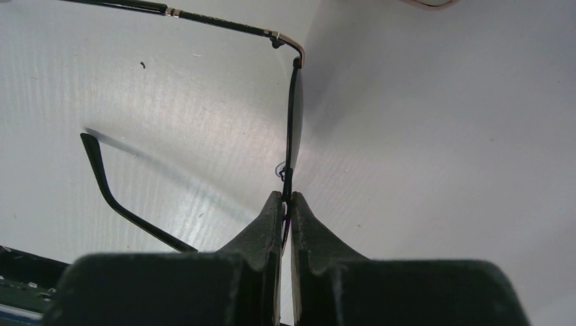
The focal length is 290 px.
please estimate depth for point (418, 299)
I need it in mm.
30 millimetres from the camera.
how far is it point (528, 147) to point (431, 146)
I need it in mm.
Straight line: 55 millimetres.
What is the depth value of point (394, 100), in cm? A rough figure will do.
I'd estimate 15 centimetres.
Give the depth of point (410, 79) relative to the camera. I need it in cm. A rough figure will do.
The depth is 15 centimetres.
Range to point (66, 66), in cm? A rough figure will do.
15 centimetres from the camera.
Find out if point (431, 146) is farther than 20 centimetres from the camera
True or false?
False.
